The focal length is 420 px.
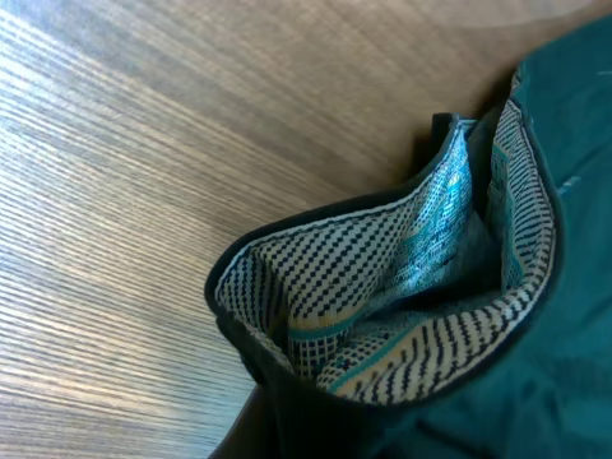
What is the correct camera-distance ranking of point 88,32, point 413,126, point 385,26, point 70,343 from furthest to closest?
1. point 413,126
2. point 385,26
3. point 70,343
4. point 88,32

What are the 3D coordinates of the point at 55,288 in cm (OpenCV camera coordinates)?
(-10.0, 2.4, 16.4)

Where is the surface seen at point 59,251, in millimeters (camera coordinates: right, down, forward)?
(-96, 9, 161)

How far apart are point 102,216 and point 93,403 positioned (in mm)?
87

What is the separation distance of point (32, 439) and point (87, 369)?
0.038 meters

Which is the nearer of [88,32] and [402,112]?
[88,32]

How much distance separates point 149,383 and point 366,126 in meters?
0.161

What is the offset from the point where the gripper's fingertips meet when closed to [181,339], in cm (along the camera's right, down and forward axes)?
(-5.8, 1.8, 9.9)

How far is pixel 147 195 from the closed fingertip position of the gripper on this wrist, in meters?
0.109

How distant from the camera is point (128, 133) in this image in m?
0.160

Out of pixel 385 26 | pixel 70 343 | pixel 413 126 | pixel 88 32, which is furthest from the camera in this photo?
pixel 413 126

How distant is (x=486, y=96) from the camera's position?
232mm

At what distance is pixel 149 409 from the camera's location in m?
0.197

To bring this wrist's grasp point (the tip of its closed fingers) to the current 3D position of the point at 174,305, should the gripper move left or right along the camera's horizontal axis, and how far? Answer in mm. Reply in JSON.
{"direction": "left", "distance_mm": 59}

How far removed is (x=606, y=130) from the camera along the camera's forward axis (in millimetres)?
282

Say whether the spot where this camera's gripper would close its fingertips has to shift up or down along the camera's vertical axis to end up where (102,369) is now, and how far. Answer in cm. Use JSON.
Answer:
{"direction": "down", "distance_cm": 2.8}

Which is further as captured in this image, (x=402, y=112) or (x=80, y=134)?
(x=402, y=112)

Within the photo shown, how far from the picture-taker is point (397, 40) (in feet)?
0.651

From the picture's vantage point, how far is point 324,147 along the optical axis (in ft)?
0.649

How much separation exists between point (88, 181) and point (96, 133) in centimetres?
1.9

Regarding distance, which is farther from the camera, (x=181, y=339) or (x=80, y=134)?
(x=181, y=339)

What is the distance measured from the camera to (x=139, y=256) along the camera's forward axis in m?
0.175

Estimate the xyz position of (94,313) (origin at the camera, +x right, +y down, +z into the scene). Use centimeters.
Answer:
(-8.9, 3.5, 17.3)

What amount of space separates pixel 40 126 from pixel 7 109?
0.011 m

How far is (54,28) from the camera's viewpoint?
14.1 centimetres

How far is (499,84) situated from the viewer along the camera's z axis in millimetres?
234

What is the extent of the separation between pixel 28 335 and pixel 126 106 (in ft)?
0.327
